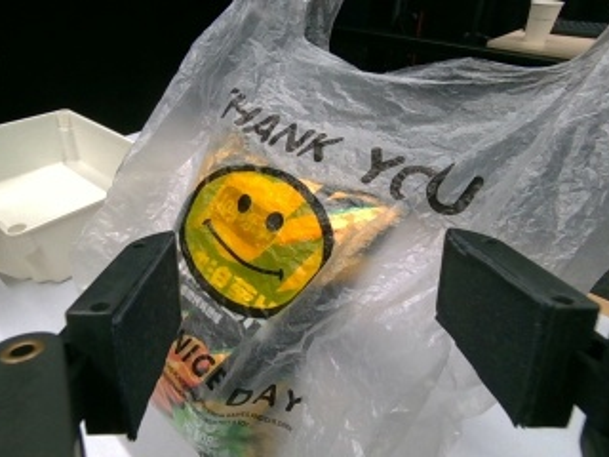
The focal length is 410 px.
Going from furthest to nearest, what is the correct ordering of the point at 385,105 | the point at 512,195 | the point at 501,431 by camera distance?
the point at 501,431
the point at 385,105
the point at 512,195

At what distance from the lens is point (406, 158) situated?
241 millimetres

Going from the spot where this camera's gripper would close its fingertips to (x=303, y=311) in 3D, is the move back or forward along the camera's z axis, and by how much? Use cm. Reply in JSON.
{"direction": "forward", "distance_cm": 11.3}

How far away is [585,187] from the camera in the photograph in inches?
6.89

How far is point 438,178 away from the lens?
226 mm

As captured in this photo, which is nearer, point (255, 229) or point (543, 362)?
point (543, 362)

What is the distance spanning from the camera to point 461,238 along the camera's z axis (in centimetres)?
9.8

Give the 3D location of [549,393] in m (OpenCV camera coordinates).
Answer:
(0.042, 0.028, 0.073)

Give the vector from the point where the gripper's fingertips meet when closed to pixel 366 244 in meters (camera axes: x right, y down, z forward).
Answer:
(0.032, 0.000, 0.112)

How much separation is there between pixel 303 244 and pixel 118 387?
168 millimetres

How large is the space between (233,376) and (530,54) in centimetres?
116.6

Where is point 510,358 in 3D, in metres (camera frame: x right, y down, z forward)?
(0.038, 0.024, 0.078)

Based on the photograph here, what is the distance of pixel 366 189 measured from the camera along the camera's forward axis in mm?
238

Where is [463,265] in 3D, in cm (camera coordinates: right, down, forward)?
(3.5, 0.8, 9.3)

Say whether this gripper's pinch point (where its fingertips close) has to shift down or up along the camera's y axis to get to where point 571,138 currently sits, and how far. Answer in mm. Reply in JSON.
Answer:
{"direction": "up", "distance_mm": 46}

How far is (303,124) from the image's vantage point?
28.5cm

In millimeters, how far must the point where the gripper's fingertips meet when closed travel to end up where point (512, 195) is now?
119

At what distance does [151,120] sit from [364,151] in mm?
168

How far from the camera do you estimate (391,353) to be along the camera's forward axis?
215 millimetres

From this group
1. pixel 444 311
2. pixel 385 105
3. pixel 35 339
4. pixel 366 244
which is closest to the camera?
pixel 35 339

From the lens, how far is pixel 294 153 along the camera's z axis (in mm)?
269

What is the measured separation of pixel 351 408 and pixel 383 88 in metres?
0.195

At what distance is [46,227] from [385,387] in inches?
12.91

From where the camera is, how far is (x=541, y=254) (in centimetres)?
18.0

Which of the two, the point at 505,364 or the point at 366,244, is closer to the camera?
the point at 505,364

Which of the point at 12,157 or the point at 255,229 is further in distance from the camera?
the point at 12,157

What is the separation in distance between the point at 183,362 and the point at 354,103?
0.199 meters
